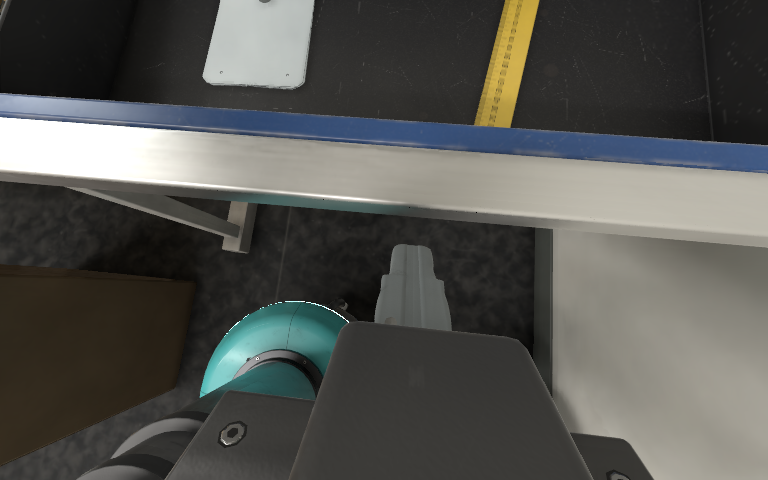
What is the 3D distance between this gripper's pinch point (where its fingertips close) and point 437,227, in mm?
836

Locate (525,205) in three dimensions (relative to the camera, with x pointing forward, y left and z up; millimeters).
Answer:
(155, -76, 18)

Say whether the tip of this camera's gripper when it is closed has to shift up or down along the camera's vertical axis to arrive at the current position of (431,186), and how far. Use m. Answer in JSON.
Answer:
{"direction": "up", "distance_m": 0.040}

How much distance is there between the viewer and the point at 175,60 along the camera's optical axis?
31.0 centimetres

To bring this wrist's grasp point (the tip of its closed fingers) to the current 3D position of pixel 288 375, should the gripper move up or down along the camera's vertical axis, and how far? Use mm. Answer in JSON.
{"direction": "down", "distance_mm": 215}

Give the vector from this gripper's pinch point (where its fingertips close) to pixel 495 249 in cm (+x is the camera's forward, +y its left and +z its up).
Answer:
(79.7, -35.5, -2.1)

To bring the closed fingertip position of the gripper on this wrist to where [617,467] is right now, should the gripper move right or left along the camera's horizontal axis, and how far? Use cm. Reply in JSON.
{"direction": "right", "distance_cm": 2.5}

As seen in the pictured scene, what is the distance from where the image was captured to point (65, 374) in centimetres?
60.8

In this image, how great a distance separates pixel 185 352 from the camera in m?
0.949

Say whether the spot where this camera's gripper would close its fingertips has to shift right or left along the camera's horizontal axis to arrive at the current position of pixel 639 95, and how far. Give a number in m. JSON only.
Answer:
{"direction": "right", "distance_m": 0.233}

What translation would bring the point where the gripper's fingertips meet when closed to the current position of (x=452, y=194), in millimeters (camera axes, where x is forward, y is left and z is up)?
(-10, -21, 35)

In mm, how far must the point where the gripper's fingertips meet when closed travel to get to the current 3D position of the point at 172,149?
153

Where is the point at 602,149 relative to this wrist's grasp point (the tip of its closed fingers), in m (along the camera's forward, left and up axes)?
(-0.012, -0.102, 0.059)

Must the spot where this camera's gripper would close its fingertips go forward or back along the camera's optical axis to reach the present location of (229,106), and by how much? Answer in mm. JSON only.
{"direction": "forward", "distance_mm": 131}

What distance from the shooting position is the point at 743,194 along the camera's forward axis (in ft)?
0.495

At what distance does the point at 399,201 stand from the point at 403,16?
264 millimetres

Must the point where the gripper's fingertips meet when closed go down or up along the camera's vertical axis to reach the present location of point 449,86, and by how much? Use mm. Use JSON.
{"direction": "up", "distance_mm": 165}

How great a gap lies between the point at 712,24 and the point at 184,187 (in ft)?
1.585

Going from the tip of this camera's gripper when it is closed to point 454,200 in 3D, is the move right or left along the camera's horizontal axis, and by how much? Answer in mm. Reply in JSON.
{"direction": "right", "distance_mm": 22}

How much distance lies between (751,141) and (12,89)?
1.975 feet
